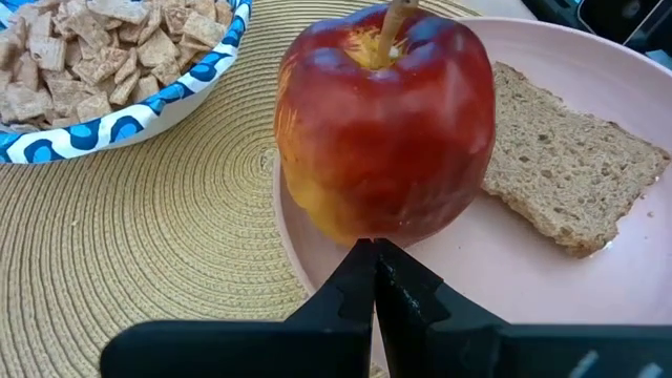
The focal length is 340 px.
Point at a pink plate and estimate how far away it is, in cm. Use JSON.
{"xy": [588, 294], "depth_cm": 13.1}
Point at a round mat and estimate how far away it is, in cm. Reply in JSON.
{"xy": [156, 251], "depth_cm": 16.6}
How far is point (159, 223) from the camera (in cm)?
17.4
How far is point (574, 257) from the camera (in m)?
0.139
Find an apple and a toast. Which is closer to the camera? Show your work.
Apple: at (383, 124), depth: about 9.0 cm
Toast: at (566, 177), depth: about 14.9 cm
Compare the depths: 9.0 < 14.9
Answer: apple
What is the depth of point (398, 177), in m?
0.096
